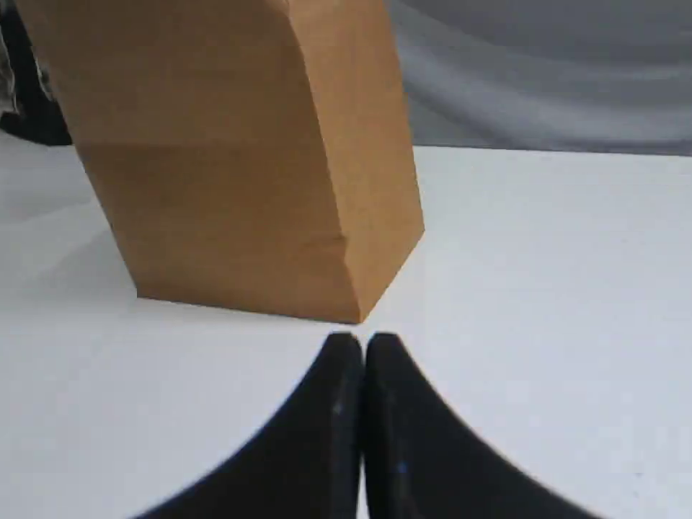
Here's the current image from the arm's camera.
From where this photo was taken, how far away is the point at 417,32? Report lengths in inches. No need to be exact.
Roughly 43 in.
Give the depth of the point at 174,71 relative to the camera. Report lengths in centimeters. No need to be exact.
Its depth is about 39 cm.
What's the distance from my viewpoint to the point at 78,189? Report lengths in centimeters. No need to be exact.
About 75 cm.
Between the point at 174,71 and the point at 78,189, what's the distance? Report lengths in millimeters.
Around 414 mm, point to point.
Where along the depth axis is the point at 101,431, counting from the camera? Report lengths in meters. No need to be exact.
It's 0.40 m away.
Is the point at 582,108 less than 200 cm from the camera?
yes
